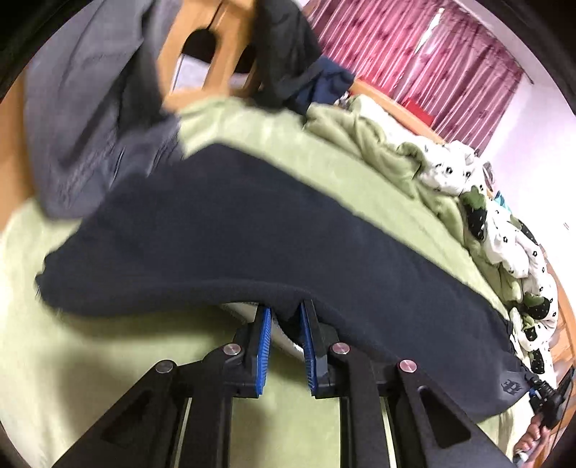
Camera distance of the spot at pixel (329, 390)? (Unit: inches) Close to 2.5 inches.
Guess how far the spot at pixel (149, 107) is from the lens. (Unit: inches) About 8.5 inches from the camera.
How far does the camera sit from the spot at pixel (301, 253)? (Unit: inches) I'd say 9.4 inches.
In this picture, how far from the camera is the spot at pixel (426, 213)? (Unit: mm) About 617 millimetres.
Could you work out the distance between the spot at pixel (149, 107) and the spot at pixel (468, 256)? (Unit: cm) They're about 97.2 centimetres apart.
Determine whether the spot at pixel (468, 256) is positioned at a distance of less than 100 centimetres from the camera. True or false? true
